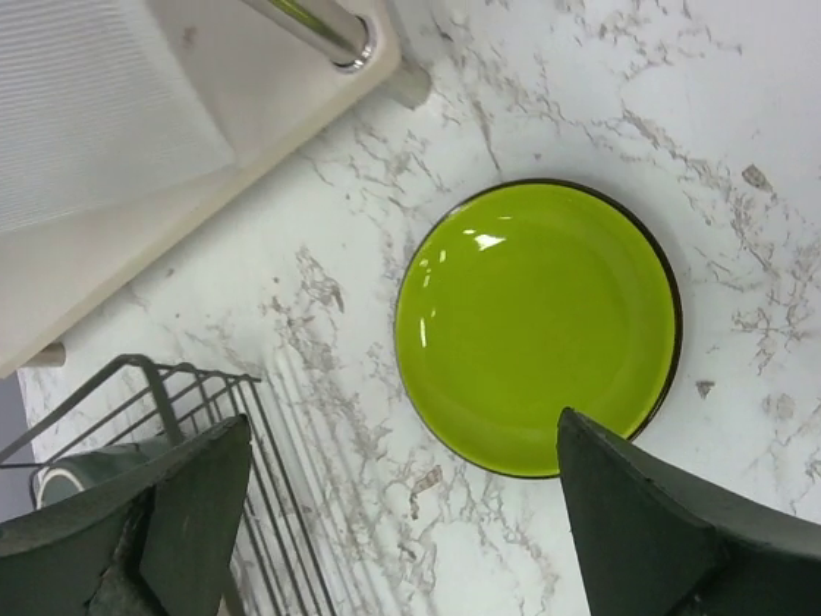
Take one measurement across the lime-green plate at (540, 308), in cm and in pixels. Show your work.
True size ~ 15.3 cm
Edges: (407, 389), (665, 260)
Size in the image = sqrt((665 - 407)**2 + (389 - 260)**2) = 288 px
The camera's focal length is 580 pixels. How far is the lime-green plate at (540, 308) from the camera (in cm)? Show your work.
Distance from the camera = focal length * true size / size in the image = 580 * 15.3 / 288 = 30.8 cm
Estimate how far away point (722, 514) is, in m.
0.081
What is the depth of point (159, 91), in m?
0.229
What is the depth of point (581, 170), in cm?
30.8
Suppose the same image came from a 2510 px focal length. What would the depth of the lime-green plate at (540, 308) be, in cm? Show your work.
Distance from the camera = focal length * true size / size in the image = 2510 * 15.3 / 288 = 133.3 cm
